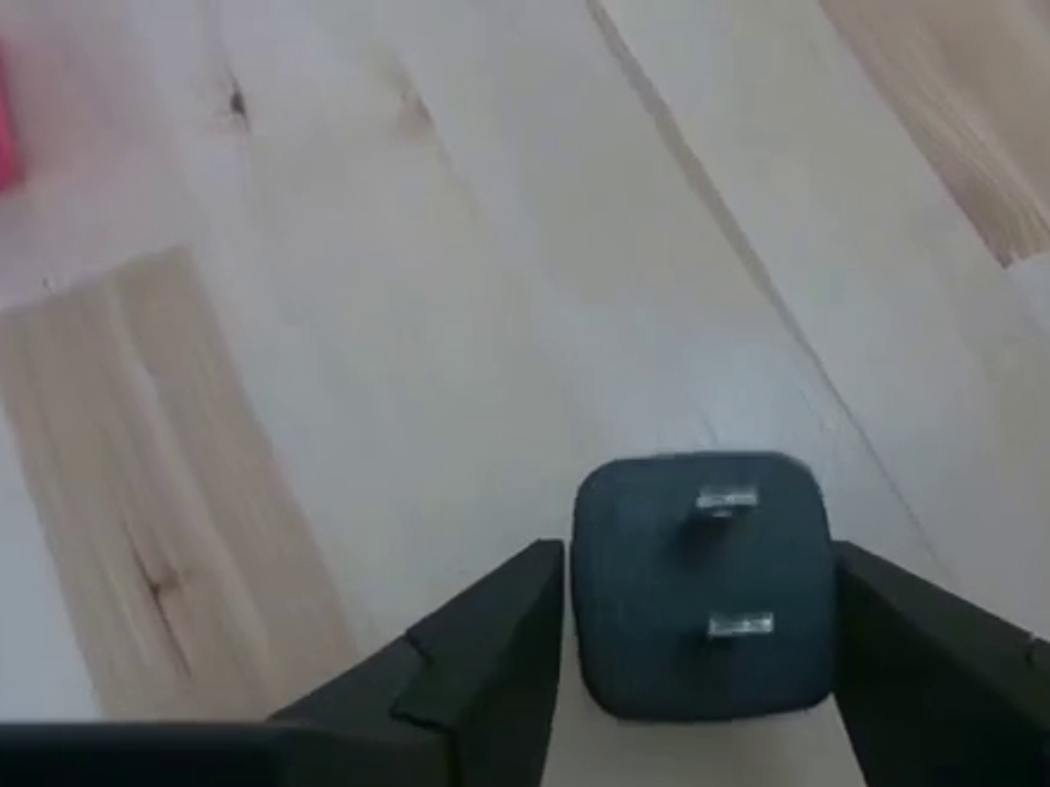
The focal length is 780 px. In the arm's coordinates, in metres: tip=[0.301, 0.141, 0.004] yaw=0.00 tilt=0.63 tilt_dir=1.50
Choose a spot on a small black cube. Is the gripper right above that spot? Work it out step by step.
Small black cube: pixel (704, 587)
Where the gripper would land: (693, 567)
Gap right in the image ≈ -0.001 m
Gap up in the image ≈ -0.004 m
Image right, in the arm's axes = (cos(yaw), sin(yaw)) = (cos(0.00), sin(0.00)) = (1.000, 0.000)
Image up, in the arm's axes = (-sin(yaw), cos(yaw)) = (0.000, 1.000)
Move = gap right * image right + gap up * image up = -0.001 * (1.000, 0.000) + (-0.004) * (0.000, 1.000) = (-0.001, -0.004) m
Goal = tip + move = (0.301, 0.141) + (-0.001, -0.004) = (0.300, 0.137) m
Length of the move = sqrt((-0.001)^2 + (-0.004)^2) = 0.004 m
Lined up (within 0.02 m)? 0.004 < 0.02, so yes
